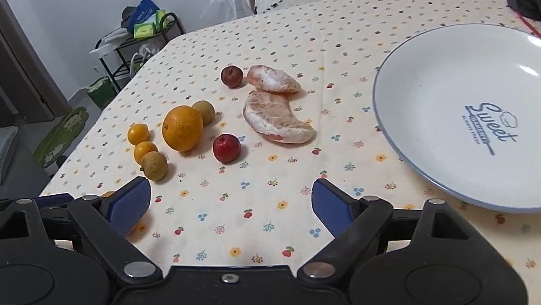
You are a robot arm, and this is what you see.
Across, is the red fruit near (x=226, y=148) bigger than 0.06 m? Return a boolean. False
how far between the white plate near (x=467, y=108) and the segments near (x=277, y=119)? Roughly 0.168 m.
